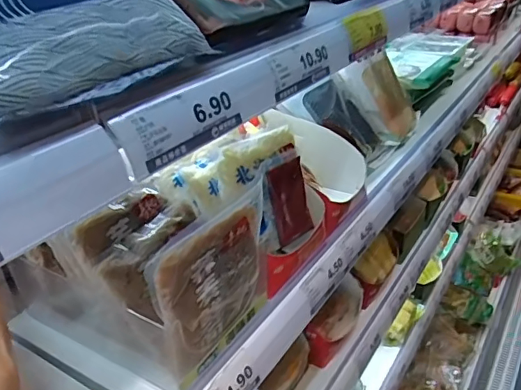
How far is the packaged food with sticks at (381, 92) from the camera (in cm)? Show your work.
Edge pixels: (357, 61), (399, 143)
Real span ≈ 15.2 cm
Apparent span = sqrt((399 - 357)^2 + (143 - 61)^2) = 92 px
Focal length ≈ 490 px
Depth = focal length * real span / apparent span = 490 * 15.2 / 92 = 81.0 cm
